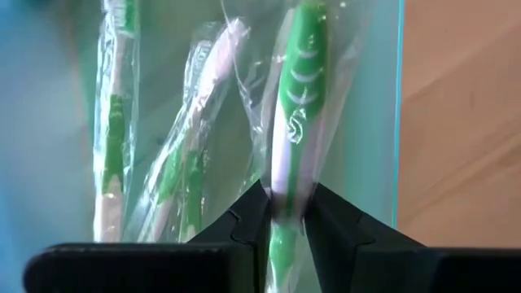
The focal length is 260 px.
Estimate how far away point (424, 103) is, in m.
0.159
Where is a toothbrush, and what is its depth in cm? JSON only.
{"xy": [303, 93], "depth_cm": 7.6}
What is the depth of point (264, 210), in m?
0.077
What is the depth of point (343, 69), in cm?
15.5
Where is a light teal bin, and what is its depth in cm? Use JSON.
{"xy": [47, 28], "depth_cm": 14.9}
